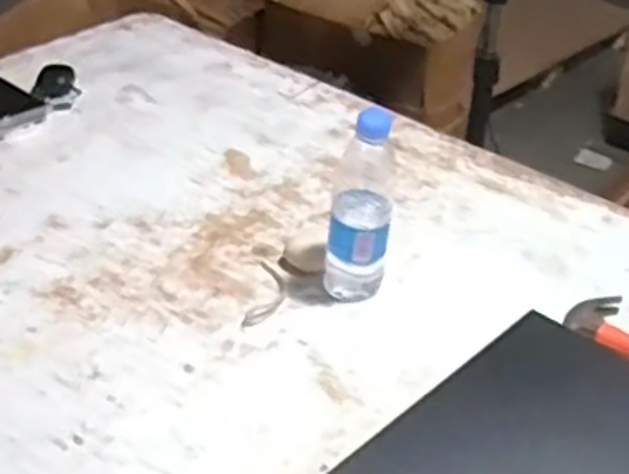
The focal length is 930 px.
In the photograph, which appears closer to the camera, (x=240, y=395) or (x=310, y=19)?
(x=240, y=395)

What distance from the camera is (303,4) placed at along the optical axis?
2.235 meters

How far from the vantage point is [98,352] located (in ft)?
2.925

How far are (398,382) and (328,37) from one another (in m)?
1.456

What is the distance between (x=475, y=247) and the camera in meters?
1.047

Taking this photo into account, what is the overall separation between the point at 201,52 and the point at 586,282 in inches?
29.12

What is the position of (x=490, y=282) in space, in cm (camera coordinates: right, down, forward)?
(19.0, 4.9, 98.9)

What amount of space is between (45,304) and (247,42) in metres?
1.450

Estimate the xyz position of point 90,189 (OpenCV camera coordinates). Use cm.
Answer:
(-27.2, -5.7, 113.3)

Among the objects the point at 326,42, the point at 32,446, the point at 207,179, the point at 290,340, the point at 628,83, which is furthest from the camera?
the point at 628,83

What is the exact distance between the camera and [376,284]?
977 mm

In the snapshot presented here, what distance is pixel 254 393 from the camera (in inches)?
33.85

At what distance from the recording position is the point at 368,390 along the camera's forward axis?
2.816 feet

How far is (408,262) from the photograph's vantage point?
1023 mm

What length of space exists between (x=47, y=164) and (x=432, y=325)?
0.548m

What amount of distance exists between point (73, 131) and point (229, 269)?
1.242 feet

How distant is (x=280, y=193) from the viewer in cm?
113.1

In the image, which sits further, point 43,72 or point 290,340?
point 43,72

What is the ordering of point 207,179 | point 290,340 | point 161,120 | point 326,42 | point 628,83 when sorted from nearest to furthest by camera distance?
point 290,340 < point 207,179 < point 161,120 < point 326,42 < point 628,83

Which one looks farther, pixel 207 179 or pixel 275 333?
pixel 207 179

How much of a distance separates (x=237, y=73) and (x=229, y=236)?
427 millimetres

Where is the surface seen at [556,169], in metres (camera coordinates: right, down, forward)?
(0.725, -0.200, 2.753)

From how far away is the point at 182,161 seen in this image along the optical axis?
47.89 inches
